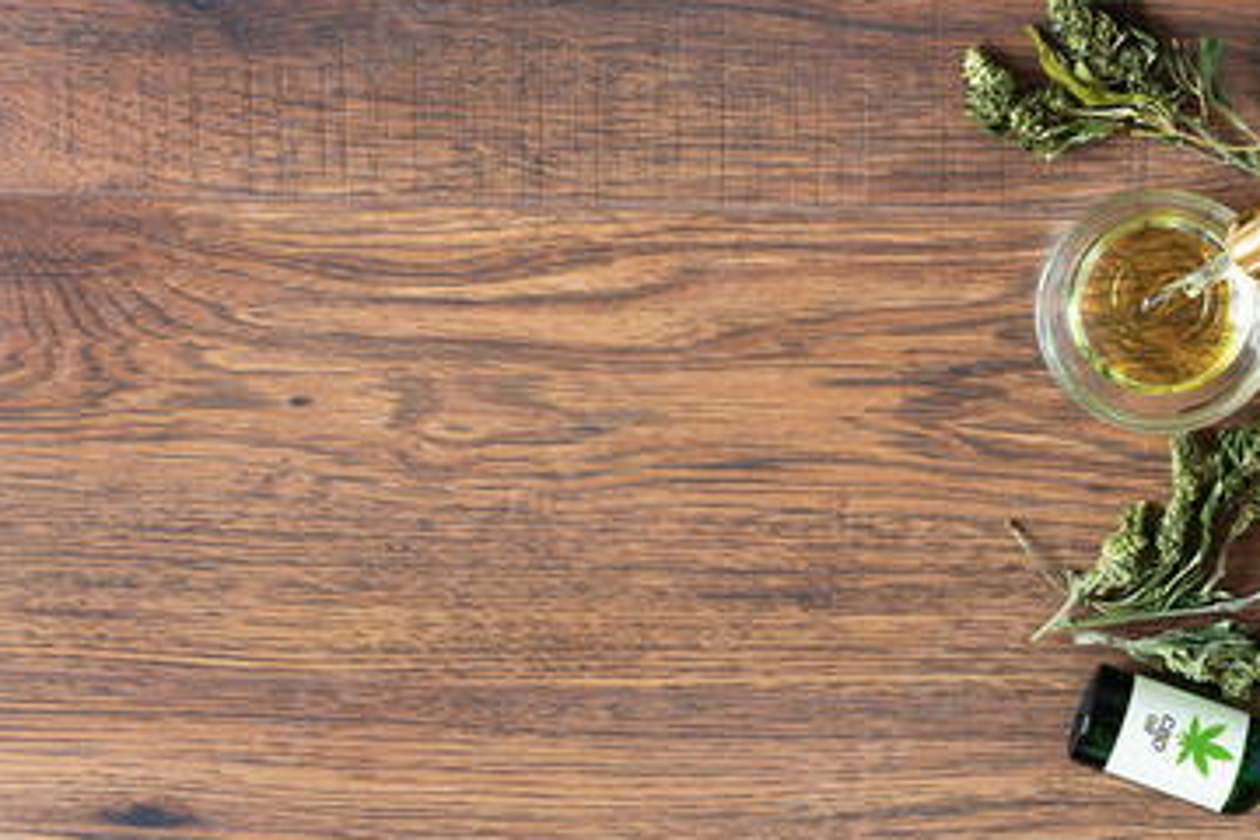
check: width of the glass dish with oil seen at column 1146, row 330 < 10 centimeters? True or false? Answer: True
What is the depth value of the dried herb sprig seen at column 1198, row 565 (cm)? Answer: 52.0 centimeters
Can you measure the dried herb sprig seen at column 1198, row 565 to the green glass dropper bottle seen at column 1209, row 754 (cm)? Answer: 5.7 centimeters
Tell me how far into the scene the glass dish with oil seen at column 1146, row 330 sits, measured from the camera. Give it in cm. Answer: 53.0 centimeters
